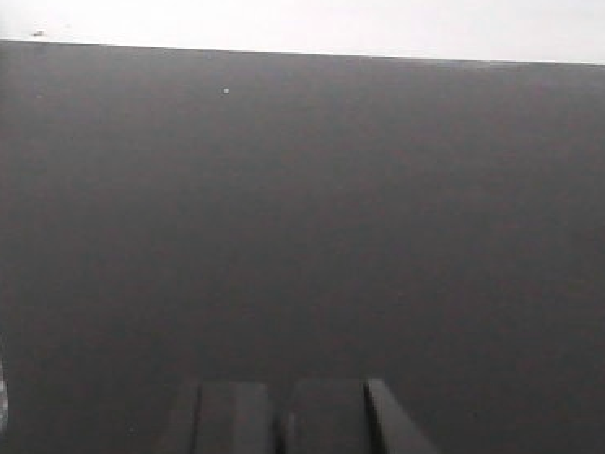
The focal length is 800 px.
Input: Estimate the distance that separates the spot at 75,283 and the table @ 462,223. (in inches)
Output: It comes to 9.9 inches.
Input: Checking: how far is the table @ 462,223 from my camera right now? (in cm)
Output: Roughly 53.5 centimeters.
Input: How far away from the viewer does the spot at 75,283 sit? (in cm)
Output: Roughly 45.0 centimeters.
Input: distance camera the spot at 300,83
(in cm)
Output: The camera is 76.7 centimeters from the spot at 300,83.
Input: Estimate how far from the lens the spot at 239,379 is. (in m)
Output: The spot at 239,379 sits about 0.382 meters away.
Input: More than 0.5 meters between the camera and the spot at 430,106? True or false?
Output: True.
